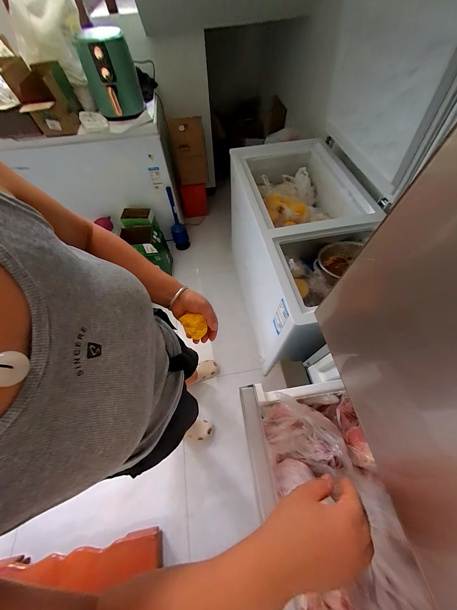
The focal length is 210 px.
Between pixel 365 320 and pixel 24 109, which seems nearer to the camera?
pixel 365 320

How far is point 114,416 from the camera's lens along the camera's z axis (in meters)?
0.22

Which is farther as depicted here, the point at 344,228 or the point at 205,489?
the point at 205,489

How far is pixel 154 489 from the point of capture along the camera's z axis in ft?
3.48

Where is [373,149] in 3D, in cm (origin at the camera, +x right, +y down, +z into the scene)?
(66.7, -71.4, 96.7)

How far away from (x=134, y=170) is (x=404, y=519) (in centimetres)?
176.2

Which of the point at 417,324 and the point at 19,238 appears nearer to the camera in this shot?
the point at 19,238

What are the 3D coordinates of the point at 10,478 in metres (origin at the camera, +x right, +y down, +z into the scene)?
(-0.162, 0.129, 0.156)

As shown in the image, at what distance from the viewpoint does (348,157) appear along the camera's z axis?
108.4 cm

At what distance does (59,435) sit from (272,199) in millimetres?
1128

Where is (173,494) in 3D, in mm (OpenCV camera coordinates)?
(-276, 945, 1050)

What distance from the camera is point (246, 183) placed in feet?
3.55

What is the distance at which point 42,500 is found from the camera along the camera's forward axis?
182mm

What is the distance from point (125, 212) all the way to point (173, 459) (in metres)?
1.59

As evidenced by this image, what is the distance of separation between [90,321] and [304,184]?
4.202 feet

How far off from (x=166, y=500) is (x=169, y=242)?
66.60 inches

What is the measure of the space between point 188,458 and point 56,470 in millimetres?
1194

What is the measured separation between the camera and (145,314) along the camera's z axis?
0.946 ft

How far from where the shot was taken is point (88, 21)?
44.78 inches

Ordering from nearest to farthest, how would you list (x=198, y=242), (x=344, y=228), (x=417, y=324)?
1. (x=417, y=324)
2. (x=344, y=228)
3. (x=198, y=242)

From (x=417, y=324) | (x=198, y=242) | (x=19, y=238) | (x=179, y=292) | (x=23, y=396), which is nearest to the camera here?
(x=23, y=396)

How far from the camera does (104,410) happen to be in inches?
8.53

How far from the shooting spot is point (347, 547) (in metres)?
0.20
